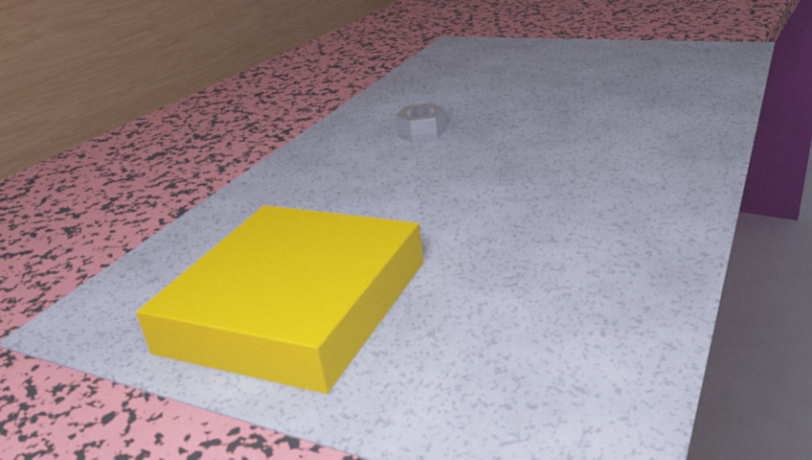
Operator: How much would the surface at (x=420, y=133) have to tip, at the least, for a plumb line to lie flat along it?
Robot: 0°
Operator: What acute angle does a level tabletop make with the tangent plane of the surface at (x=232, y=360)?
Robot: 90°
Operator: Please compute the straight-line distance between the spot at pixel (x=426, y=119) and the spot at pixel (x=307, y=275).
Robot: 26 cm
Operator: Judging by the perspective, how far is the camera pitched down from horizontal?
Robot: 29°
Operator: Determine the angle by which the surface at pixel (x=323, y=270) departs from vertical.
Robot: 90°
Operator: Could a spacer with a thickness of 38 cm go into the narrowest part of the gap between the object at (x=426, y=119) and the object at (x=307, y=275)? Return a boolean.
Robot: false
